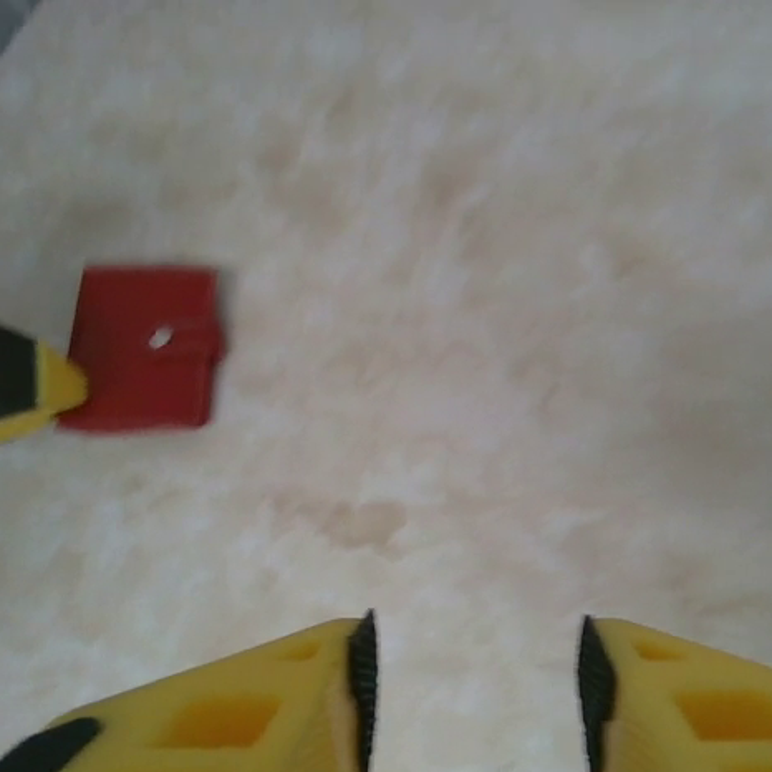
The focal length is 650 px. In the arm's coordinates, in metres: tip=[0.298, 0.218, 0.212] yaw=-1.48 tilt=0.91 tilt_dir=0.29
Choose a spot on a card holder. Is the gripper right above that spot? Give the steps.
Card holder: at (143, 348)
Where the gripper would land: (597, 685)
Offset right in the image ≈ -0.244 m
Offset up in the image ≈ 0.182 m
Image right, in the arm's axes = (cos(yaw), sin(yaw)) = (cos(-1.48), sin(-1.48)) = (0.091, -0.996)
Image up, in the arm's axes = (-sin(yaw), cos(yaw)) = (0.996, 0.091)
Move = offset right × image right + offset up × image up = -0.244 × (0.091, -0.996) + 0.182 × (0.996, 0.091) = (0.159, 0.260) m
New position = tip + move = (0.298, 0.218) + (0.159, 0.260) = (0.457, 0.478) m
Distance to move = √(0.159² + 0.260²) = 0.305 m
Lined up (within 0.02 m)? 0.305 ≥ 0.02, so no
